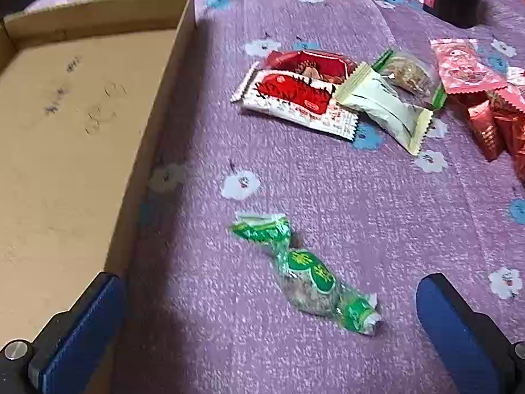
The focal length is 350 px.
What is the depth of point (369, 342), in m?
0.126
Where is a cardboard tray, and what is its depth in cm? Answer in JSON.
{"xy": [12, 194], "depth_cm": 16.6}
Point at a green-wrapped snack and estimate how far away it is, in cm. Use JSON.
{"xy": [312, 290], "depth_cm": 12.5}
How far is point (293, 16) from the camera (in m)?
0.274
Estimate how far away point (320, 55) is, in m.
0.209
